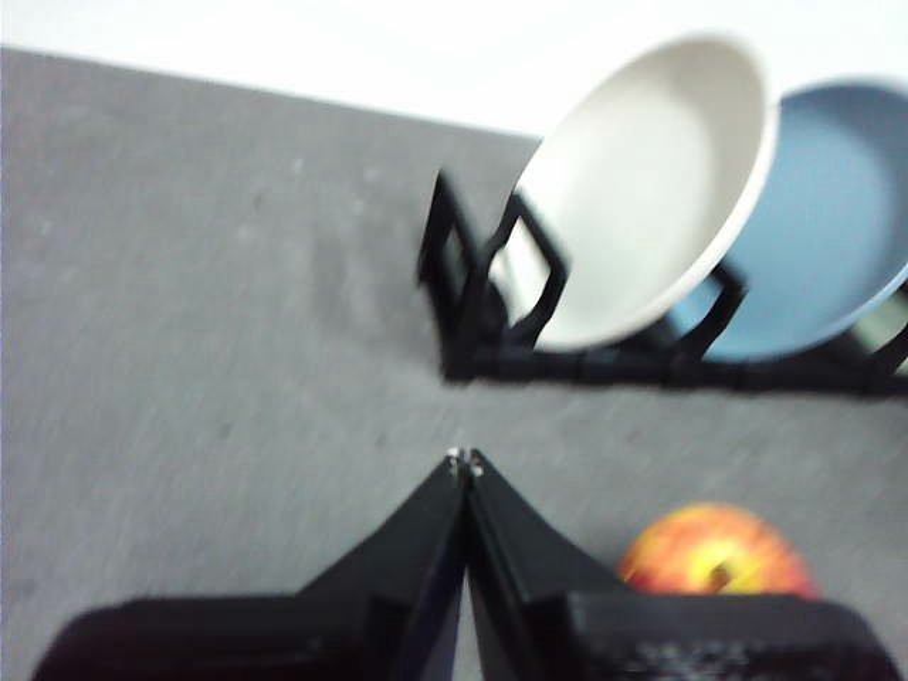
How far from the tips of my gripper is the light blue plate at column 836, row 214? 0.383 m
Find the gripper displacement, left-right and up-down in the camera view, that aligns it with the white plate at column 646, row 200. Right: 0.114 m, then up: 0.013 m
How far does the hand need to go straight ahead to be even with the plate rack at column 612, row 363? 0.252 m
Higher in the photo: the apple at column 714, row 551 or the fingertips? The fingertips
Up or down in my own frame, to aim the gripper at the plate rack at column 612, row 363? Down
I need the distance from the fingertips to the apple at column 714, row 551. 0.144 m
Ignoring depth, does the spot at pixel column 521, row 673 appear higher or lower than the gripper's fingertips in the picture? Lower
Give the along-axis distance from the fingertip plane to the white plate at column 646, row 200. 0.296 m
